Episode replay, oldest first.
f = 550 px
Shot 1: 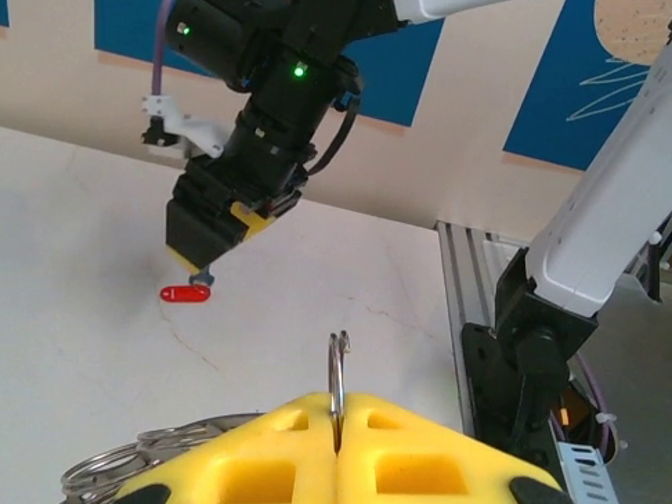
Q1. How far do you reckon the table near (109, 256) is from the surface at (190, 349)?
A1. 0.150 metres

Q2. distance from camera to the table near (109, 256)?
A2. 0.561 metres

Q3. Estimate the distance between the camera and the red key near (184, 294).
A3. 0.538 metres

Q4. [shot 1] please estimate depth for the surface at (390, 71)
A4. 0.656 metres

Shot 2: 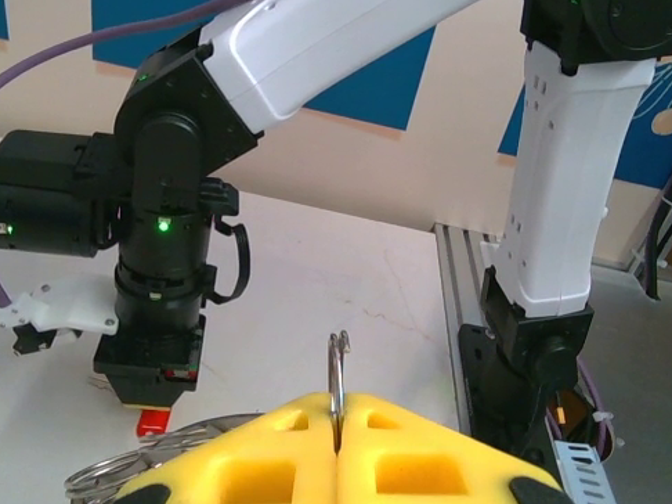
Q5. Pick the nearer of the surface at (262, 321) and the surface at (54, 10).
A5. The surface at (262, 321)

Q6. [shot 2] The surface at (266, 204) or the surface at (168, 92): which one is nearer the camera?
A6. The surface at (168, 92)

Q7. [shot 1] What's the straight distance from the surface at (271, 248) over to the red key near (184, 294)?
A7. 0.129 metres

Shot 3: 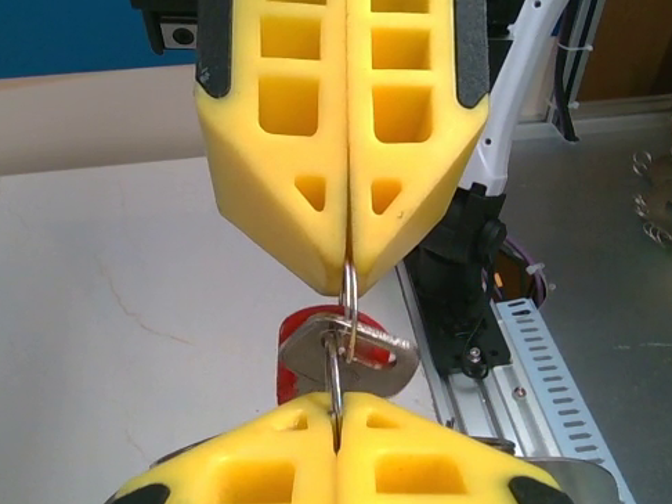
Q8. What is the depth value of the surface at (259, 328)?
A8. 0.545 metres

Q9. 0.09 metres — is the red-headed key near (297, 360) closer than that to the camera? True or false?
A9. False

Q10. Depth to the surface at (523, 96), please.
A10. 0.425 metres

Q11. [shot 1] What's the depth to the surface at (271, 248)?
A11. 0.633 metres

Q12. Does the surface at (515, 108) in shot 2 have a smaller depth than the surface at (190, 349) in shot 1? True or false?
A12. False

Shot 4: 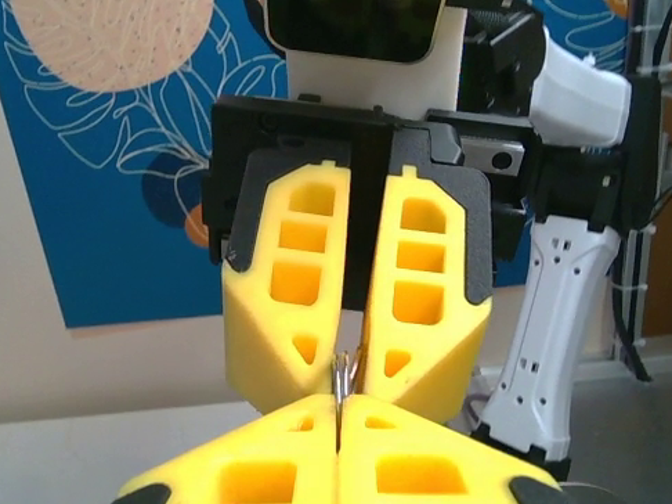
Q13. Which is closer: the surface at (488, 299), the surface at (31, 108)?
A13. The surface at (488, 299)

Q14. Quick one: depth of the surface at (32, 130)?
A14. 0.670 metres

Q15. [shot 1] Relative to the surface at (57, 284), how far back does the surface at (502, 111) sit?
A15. 0.158 metres

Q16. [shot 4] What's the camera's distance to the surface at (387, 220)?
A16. 0.124 metres

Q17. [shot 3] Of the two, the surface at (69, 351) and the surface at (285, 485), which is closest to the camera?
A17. The surface at (285, 485)

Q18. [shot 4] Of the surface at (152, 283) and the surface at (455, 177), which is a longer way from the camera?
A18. The surface at (152, 283)

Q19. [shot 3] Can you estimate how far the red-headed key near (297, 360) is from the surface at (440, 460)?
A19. 0.047 metres

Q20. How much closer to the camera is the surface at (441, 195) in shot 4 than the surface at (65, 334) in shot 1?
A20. 0.341 metres

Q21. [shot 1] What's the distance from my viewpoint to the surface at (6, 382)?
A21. 0.423 metres

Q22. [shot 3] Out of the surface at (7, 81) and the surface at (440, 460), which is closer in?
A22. The surface at (440, 460)

